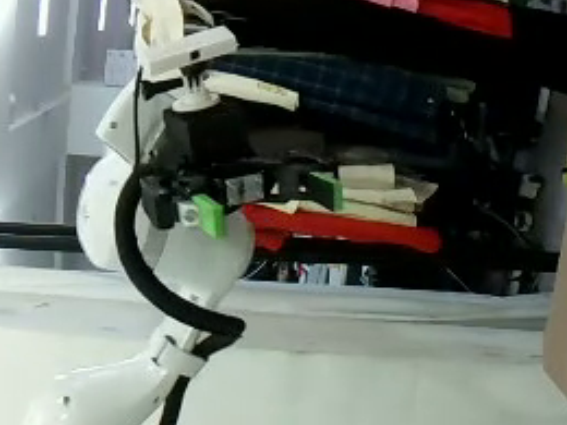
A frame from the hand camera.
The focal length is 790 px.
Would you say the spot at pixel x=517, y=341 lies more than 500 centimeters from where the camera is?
No
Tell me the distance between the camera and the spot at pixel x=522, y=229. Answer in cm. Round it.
~285 centimeters
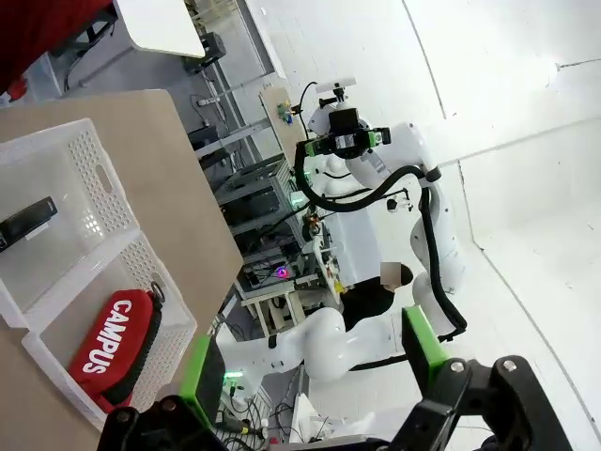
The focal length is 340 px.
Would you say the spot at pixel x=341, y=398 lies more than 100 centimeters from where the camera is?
Yes
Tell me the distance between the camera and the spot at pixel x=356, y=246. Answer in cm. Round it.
~298 centimeters
